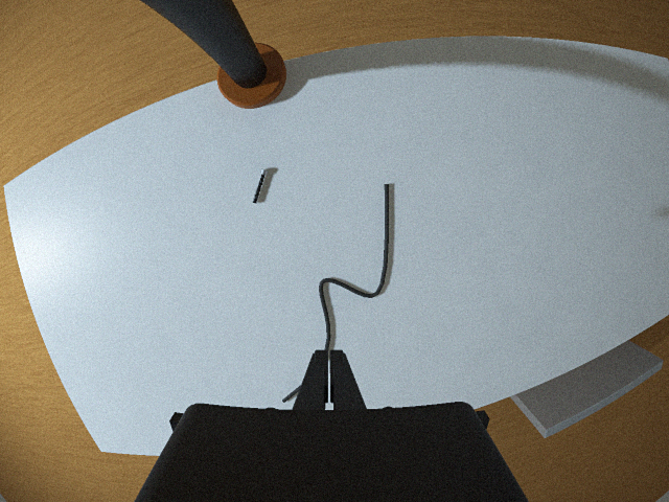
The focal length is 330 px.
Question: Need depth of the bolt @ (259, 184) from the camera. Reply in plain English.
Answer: Around 0.402m.

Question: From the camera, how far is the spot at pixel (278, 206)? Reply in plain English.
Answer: The spot at pixel (278, 206) sits about 0.413m away.

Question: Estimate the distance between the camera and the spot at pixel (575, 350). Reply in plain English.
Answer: I'd say 0.466m.

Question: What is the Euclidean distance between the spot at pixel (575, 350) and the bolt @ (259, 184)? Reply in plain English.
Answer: Approximately 0.598m.

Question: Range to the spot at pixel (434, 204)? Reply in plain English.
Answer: 0.417m.

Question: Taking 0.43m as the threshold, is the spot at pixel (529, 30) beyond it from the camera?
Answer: Yes

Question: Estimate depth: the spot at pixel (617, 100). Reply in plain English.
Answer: 0.389m.

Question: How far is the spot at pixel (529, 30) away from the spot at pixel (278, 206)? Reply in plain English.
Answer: It comes to 1.448m.

